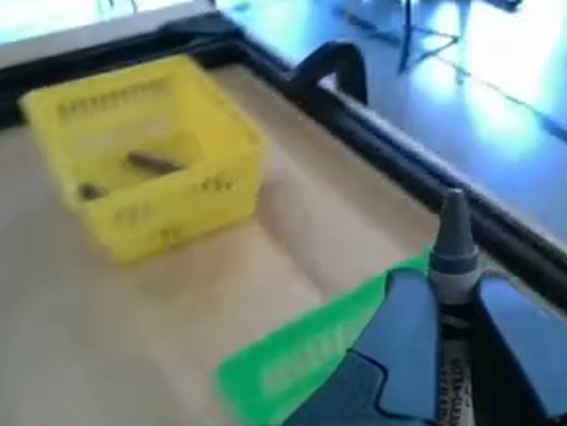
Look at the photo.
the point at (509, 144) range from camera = 2003 mm.
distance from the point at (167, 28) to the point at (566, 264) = 451 mm.
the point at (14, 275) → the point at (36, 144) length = 152 mm.
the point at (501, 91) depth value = 2287 mm.
